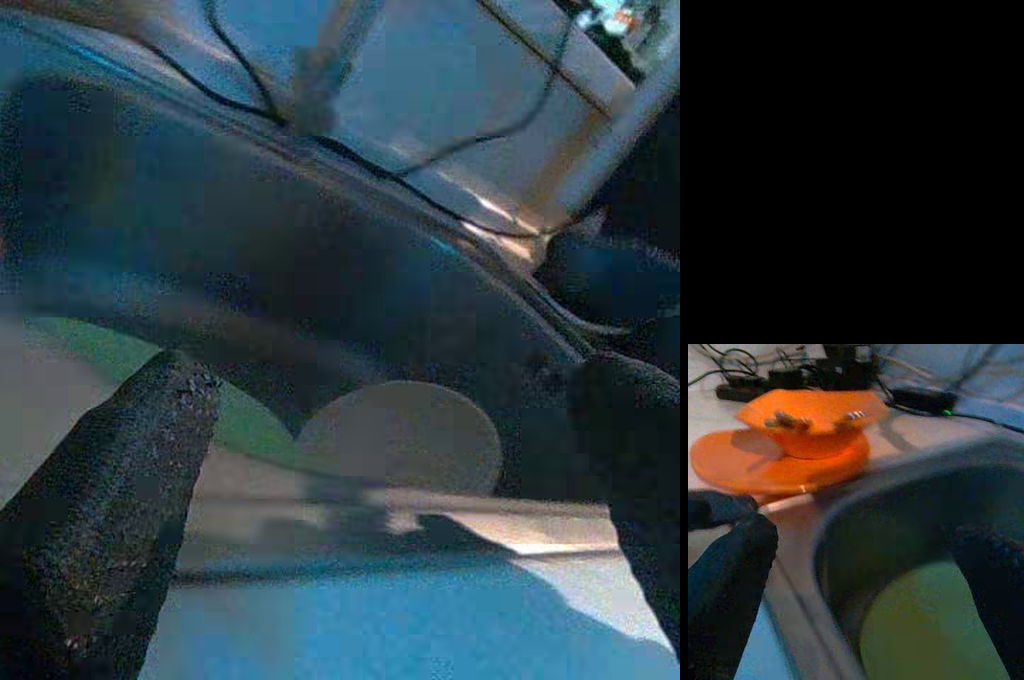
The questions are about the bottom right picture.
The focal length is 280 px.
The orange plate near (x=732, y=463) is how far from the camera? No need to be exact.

37 cm

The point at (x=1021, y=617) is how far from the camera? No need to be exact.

7 cm

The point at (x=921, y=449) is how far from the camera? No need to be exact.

42 cm

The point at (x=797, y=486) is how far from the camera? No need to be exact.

31 cm

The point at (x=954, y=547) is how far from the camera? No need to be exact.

10 cm

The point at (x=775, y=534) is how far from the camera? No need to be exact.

10 cm

